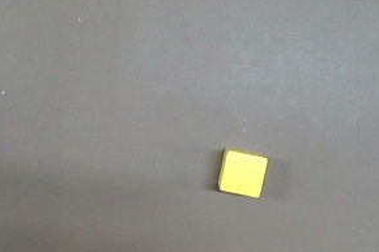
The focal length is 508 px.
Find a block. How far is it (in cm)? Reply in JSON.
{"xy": [243, 175], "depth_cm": 61.8}
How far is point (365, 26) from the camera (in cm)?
62.8
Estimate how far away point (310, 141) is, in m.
0.654
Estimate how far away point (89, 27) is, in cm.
63.8
